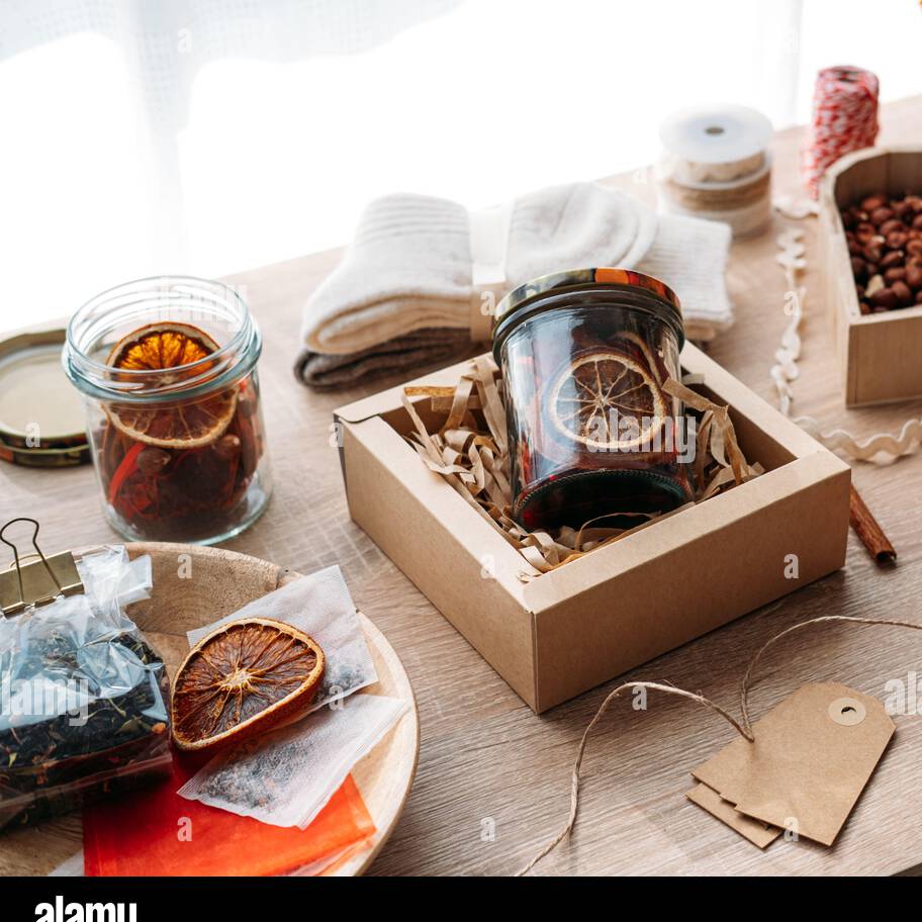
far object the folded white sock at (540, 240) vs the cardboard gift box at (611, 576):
folded white sock
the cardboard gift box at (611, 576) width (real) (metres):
0.203
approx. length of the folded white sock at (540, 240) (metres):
0.219
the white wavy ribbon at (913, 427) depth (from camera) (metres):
1.034
